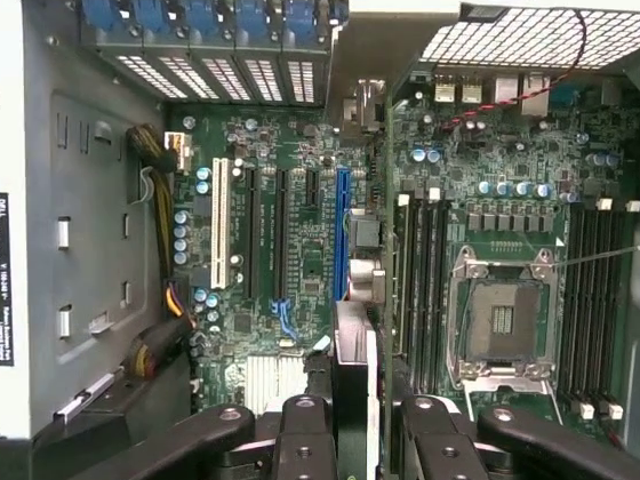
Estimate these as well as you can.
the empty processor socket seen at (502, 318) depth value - 31 centimetres
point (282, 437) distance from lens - 9 centimetres
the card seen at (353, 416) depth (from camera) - 12 centimetres
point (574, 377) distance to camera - 32 centimetres
